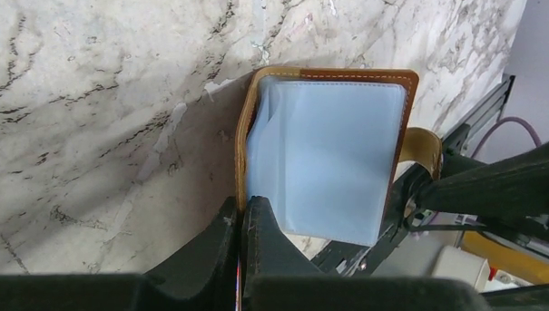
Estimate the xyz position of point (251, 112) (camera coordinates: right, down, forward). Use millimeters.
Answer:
(-9, -17, 159)

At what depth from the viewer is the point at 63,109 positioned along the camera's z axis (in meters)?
0.122

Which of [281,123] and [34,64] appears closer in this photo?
[34,64]

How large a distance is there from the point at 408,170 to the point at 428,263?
1.295ft

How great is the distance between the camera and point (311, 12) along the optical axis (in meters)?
0.202

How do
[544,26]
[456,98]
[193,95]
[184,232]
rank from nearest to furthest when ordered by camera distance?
[193,95]
[184,232]
[456,98]
[544,26]

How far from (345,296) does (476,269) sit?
0.842 m

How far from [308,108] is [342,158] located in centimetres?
3.2

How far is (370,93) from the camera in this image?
0.612ft

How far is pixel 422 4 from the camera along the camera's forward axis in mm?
305

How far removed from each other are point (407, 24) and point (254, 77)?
0.565 feet

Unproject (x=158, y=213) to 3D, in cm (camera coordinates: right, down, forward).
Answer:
(-5.1, 2.5, 17.0)

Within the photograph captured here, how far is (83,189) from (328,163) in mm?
119

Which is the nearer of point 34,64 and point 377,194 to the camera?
point 34,64

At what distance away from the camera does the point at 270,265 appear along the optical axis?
0.082 meters

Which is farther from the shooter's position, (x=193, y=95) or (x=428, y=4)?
(x=428, y=4)

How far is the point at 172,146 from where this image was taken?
163 millimetres

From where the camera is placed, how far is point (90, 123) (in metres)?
0.131

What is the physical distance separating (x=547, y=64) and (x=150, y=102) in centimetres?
71.7

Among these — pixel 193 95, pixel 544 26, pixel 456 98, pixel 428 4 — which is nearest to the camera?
pixel 193 95

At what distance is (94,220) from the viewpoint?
5.76 inches

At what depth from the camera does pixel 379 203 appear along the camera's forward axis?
0.211 m

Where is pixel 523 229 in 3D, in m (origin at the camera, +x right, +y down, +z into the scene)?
(0.273, 0.082, 0.435)
